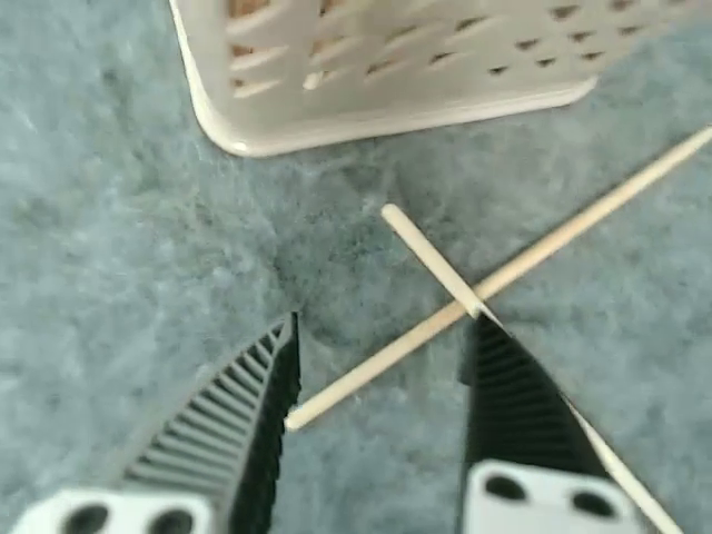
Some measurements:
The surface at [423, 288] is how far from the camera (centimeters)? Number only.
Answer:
16.4
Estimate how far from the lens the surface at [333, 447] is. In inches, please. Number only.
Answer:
6.1
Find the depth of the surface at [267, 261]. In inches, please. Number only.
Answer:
6.2
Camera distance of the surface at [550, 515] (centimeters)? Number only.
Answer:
7.1
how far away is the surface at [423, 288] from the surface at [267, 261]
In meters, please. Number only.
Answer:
0.051
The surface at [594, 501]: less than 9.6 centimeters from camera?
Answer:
Yes.
